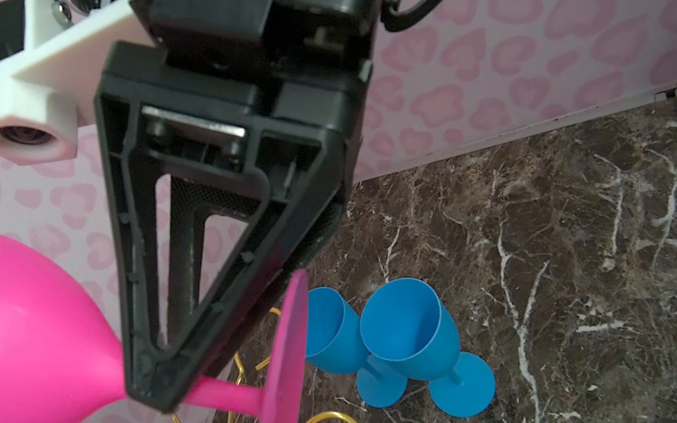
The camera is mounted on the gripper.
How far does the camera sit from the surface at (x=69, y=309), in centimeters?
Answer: 10.9 centimeters.
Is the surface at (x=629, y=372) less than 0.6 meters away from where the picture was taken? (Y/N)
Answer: Y.
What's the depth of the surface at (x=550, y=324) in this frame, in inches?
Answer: 19.6 inches.
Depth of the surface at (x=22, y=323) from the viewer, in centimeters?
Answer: 9.8 centimeters.
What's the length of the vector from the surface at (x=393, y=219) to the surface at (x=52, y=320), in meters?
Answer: 0.649 meters.
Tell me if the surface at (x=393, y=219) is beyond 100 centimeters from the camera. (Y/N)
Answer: N.
